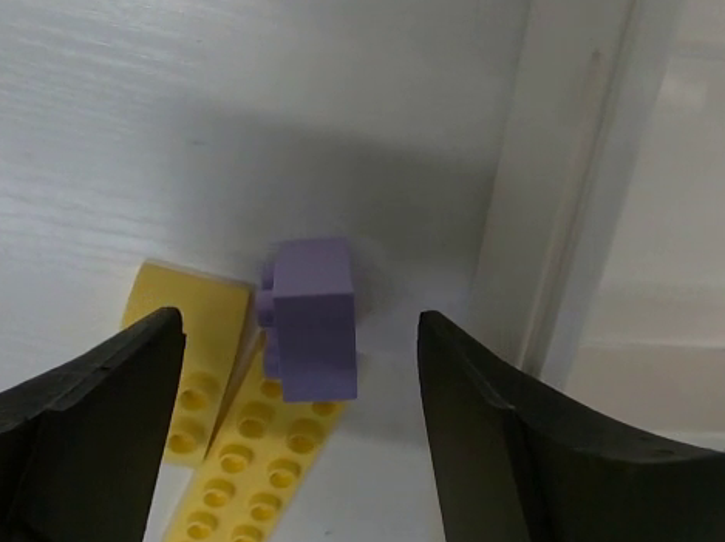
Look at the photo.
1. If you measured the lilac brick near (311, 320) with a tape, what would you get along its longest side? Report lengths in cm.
4.2 cm
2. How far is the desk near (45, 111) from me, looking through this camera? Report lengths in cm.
15.1 cm
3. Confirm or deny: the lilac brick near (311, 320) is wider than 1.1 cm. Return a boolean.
true
